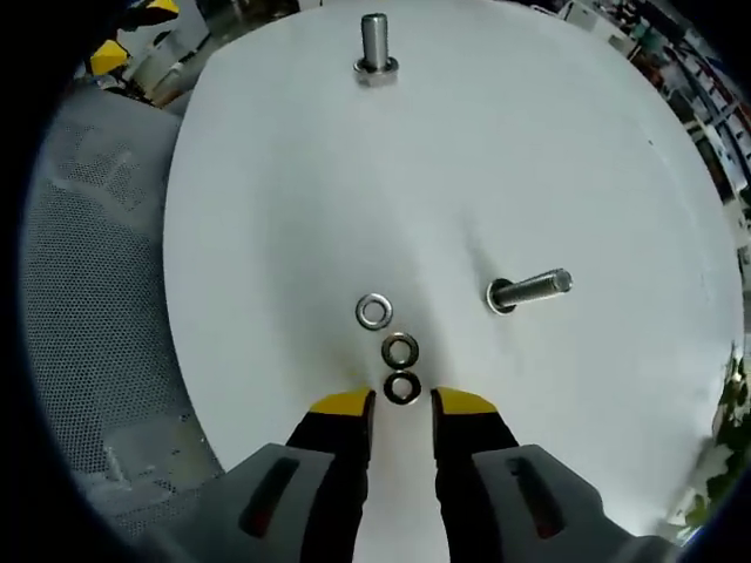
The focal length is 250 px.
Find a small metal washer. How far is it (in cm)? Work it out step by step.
Pixel: (373, 298)
Endpoints: (374, 293), (374, 330)
Size in the image = 330 - 293 = 37 px
Physical size ~ 1.9 cm
Distance from the camera = focal length * physical size / size in the image = 250 * 1.9 / 37 = 12.8 cm
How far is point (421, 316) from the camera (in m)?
0.13
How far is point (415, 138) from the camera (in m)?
0.15
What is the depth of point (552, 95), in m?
0.16
